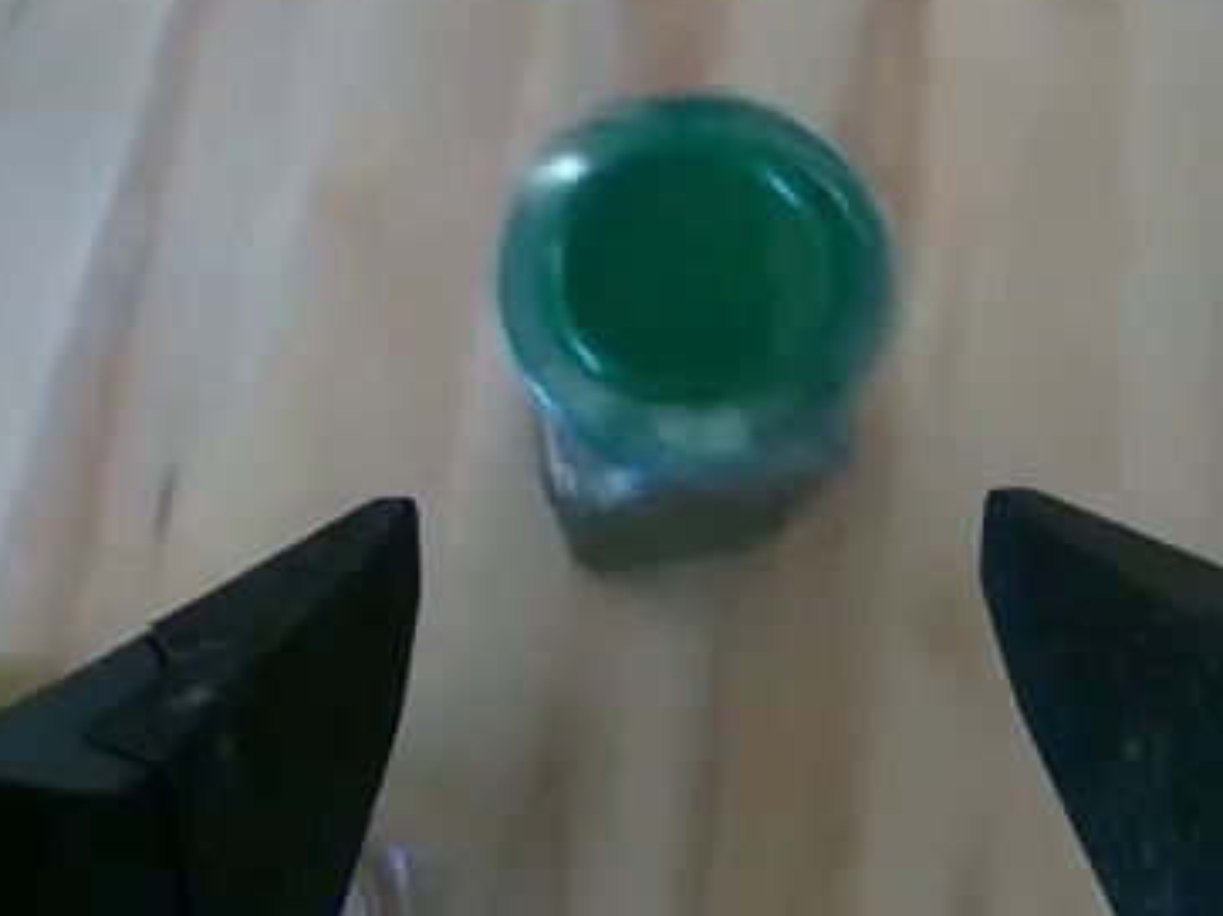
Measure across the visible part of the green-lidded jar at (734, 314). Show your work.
Real span: about 4.2 cm
Edge pixels: (515, 353), (891, 287)
Span in the image = sqrt((891 - 515)^2 + (353 - 287)^2) = 382 px
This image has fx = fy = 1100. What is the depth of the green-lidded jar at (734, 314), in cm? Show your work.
Distance from the camera = focal length * real span / span in the image = 1100 * 4.2 / 382 = 12.1 cm
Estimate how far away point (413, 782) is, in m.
0.208
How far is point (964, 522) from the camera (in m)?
0.220
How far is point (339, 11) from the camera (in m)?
0.258
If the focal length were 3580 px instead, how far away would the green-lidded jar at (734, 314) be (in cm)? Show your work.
Distance from the camera = focal length * real span / span in the image = 3580 * 4.2 / 382 = 39.4 cm
